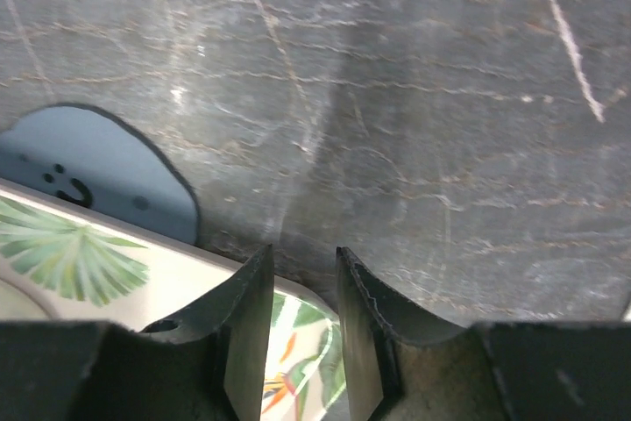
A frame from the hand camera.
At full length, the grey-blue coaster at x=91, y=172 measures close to 7.4 cm.
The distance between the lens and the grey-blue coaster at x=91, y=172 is 15.1 cm.
